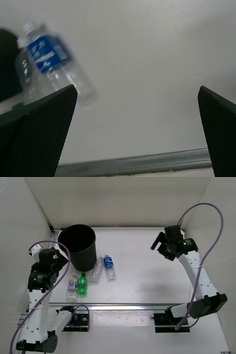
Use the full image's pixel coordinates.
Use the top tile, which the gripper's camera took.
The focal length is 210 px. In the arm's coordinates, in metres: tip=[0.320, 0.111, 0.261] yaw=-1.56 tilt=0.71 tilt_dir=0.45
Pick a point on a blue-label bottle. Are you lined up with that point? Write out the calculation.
Blue-label bottle: pixel (51, 60)
Spot straight below the gripper: (189, 42)
Gap right in the image ≈ -0.277 m
Gap up in the image ≈ -0.047 m
Image right, in the arm's axes = (cos(yaw), sin(yaw)) = (cos(-1.56), sin(-1.56)) = (0.011, -1.000)
Image up, in the arm's axes = (-sin(yaw), cos(yaw)) = (1.000, 0.011)
Move = gap right × image right + gap up × image up = -0.277 × (0.011, -1.000) + (-0.047) × (1.000, 0.011) = (-0.050, 0.276) m
Target = tip + move = (0.320, 0.111) + (-0.050, 0.276) = (0.270, 0.387) m
Distance to move = √((-0.050)² + 0.276²) = 0.280 m
Lined up (within 0.02 m)? 0.280 ≥ 0.02, so no
